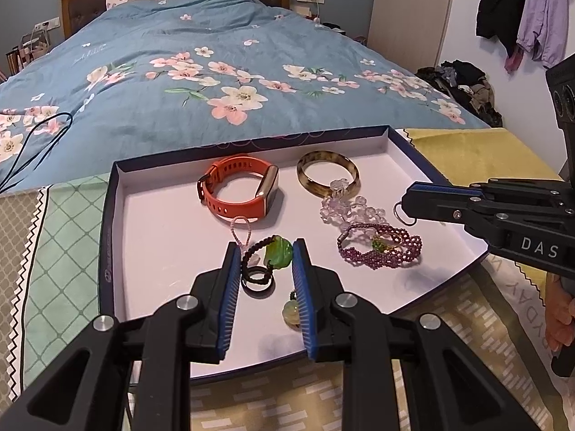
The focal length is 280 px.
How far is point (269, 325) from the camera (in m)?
0.159
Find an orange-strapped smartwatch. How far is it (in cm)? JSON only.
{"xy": [238, 164], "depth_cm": 26.0}
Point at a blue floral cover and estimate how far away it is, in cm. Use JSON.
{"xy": [207, 51], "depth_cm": 80.0}
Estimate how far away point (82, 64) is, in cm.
73.7
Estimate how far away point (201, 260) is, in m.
0.193
